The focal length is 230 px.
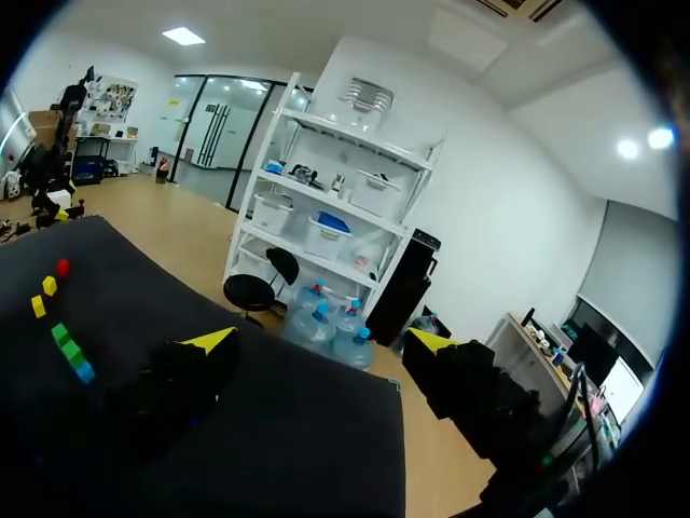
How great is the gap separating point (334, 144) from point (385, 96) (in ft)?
2.146

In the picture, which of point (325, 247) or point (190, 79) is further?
point (190, 79)

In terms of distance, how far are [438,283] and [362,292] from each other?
2.389ft

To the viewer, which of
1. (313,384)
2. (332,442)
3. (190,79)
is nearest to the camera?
(332,442)

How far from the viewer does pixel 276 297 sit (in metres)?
1.382

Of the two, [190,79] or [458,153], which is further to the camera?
[190,79]

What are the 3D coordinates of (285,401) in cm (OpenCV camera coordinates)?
(-8.0, 28.0, 34.8)

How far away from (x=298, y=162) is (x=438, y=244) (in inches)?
55.11

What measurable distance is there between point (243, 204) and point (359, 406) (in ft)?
4.978

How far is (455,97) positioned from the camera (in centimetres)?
144.5

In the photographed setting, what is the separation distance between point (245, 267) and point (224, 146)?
2.722m

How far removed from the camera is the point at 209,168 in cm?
346.1

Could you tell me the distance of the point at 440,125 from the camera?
1566 millimetres

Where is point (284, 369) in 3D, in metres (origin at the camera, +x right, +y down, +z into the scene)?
(-0.092, 0.247, 0.420)

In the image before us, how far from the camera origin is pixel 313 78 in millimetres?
2584

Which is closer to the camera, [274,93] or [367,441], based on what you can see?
[367,441]

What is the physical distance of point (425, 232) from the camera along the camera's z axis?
5.964ft

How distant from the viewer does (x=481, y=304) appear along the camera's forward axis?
1856mm

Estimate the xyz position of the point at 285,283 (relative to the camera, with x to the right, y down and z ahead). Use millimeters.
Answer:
(-274, 208, 1420)

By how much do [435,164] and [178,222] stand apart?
278.4 cm

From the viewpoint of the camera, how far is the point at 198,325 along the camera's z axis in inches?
16.61

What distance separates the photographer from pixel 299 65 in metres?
2.536

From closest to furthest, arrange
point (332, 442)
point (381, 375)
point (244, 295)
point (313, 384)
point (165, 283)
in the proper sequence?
point (332, 442) < point (313, 384) < point (165, 283) < point (244, 295) < point (381, 375)
